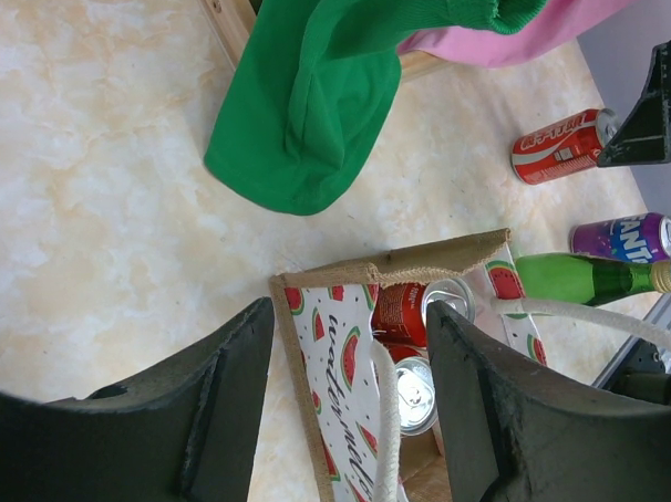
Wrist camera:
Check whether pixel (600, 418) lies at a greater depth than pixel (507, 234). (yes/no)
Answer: No
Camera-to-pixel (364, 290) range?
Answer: 26.4 cm
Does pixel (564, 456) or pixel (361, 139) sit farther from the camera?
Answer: Pixel (361, 139)
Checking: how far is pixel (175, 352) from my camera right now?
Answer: 34.0 cm
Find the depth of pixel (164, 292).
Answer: 34.2 cm
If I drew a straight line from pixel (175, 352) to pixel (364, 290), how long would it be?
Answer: 17.1 cm
